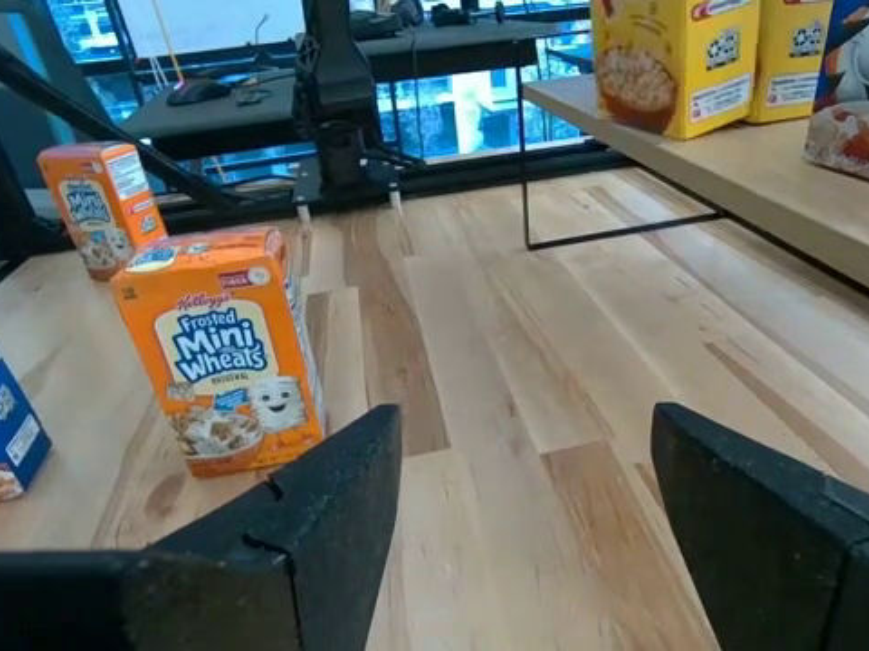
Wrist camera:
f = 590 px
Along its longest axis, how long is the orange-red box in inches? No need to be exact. 5 inches
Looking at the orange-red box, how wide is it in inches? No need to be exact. 3 inches
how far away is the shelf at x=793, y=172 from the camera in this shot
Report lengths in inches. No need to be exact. 9 inches
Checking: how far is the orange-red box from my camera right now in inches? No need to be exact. 11 inches
